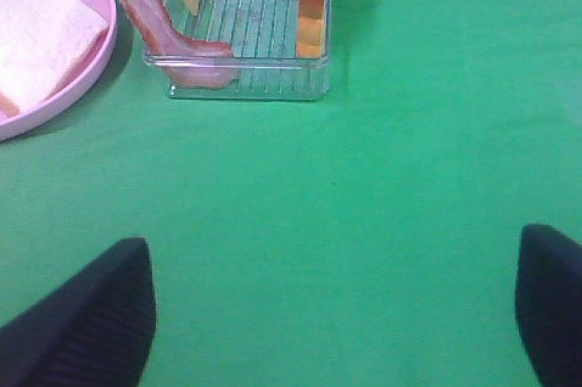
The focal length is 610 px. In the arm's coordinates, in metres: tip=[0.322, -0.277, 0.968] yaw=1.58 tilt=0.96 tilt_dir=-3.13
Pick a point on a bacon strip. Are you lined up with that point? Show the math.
Bacon strip: at (141, 3)
Going straight down, the gripper lands: below the image
Offset right in the image ≈ -0.126 m
Offset up in the image ≈ 0.268 m
Image right, in the arm's axes = (cos(yaw), sin(yaw)) = (cos(1.58), sin(1.58)) = (-0.009, 1.000)
Image up, in the arm's axes = (-sin(yaw), cos(yaw)) = (-1.000, -0.009)
Move = offset right · image right + offset up · image up = -0.126 · (-0.009, 1.000) + 0.268 · (-1.000, -0.009) = (-0.267, -0.128) m
Target = tip + move = (0.322, -0.277) + (-0.267, -0.128) = (0.055, -0.405) m
Distance to move = √((-0.267)² + (-0.128)²) = 0.296 m
Lined up (within 0.02 m)? 0.296 ≥ 0.02, so no
